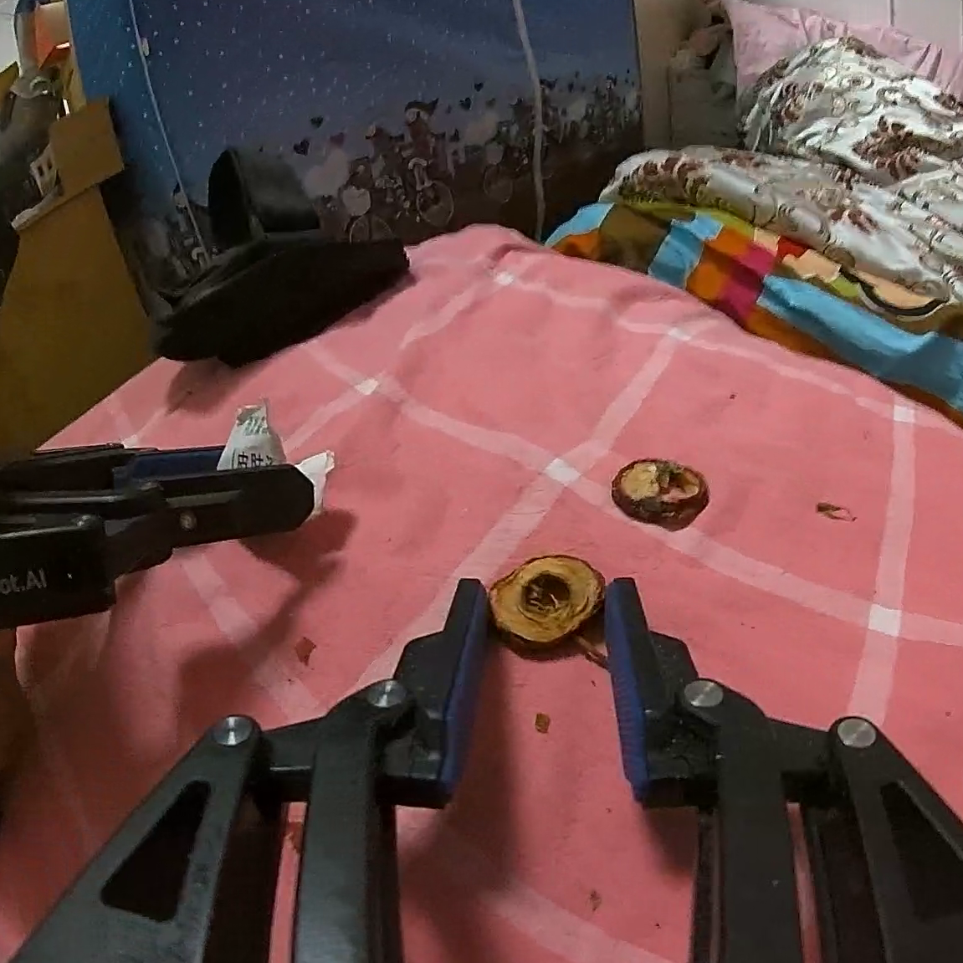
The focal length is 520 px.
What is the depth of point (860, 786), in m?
0.051
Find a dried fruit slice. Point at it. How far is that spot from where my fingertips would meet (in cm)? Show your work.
Where the fingertips would meet: pixel (545, 609), depth ≈ 12.9 cm
Dried fruit slice: pixel (548, 598), depth ≈ 12.4 cm
Ahead = object depth - fingertip depth = 12.4 - 12.9 = -0.5 cm
Right of the fingertips ≈ 0.1 cm
Down from the fingertips ≈ -0.4 cm
Straight-line distance = √(ahead² + right² + down²) = √((-0.5)² + 0.1² + (-0.4)²) = 0.6 cm
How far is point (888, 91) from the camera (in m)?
0.663
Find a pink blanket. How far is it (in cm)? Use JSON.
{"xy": [957, 609], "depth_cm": 10.5}
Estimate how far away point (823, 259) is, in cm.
50.5
